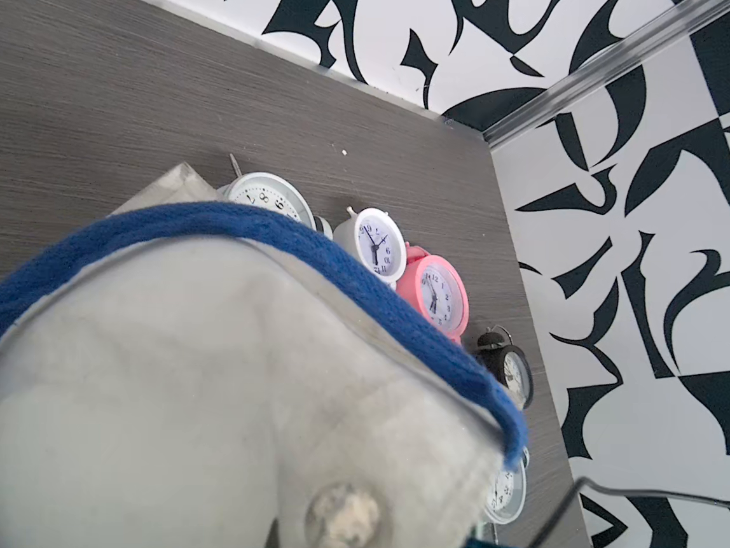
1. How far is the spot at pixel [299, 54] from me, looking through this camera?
The camera is separated from the spot at pixel [299, 54] by 59.1 centimeters.
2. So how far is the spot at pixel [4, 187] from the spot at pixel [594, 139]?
Straight-line distance, the spot at pixel [4, 187] to the spot at pixel [594, 139]: 85.8 centimeters.
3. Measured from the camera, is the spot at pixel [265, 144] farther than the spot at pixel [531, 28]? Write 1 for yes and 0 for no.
0
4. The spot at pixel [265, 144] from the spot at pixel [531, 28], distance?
The Euclidean distance from the spot at pixel [265, 144] to the spot at pixel [531, 28] measures 45.0 centimeters.
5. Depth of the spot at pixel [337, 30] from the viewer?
The z-distance from the camera to the spot at pixel [337, 30] is 59.0 centimeters.
